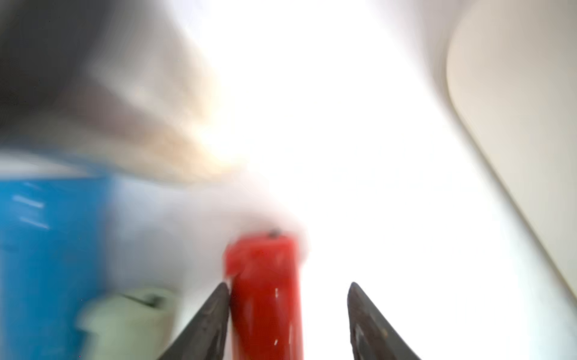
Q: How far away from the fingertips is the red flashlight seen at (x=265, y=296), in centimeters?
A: about 1.5 centimeters
